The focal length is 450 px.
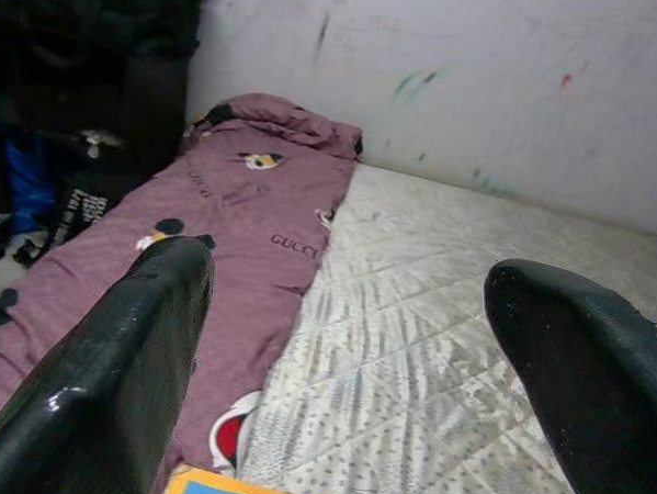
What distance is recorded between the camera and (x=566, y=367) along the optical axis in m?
0.07

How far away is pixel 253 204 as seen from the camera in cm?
97.6

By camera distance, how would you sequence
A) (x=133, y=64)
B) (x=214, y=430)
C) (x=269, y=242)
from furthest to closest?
(x=133, y=64)
(x=269, y=242)
(x=214, y=430)

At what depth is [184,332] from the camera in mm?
85

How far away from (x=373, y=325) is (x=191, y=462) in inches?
14.54

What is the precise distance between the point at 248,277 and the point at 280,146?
63.2 centimetres

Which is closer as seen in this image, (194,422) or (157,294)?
(157,294)

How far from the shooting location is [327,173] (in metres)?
1.20

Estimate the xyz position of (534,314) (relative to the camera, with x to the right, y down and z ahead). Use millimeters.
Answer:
(39, 13, 84)

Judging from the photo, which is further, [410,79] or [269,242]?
[410,79]

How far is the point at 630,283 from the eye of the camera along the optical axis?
107.8cm

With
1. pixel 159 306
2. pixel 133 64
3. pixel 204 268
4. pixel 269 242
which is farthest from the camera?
pixel 133 64

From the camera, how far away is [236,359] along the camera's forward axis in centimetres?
58.5

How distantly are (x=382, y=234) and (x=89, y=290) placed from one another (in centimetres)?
61.5

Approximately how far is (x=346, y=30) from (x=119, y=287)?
1375mm

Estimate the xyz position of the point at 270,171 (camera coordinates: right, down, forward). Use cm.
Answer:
(-14.9, -19.2, 113.8)

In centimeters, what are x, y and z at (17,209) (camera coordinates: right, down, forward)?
(-91.3, -11.1, 129.3)

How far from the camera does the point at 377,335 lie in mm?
727

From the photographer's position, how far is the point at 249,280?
753mm

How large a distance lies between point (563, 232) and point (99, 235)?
1192 millimetres

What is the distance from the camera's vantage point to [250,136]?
1310mm

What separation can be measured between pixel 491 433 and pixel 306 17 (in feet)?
3.87

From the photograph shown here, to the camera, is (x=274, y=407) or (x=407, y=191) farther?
(x=407, y=191)
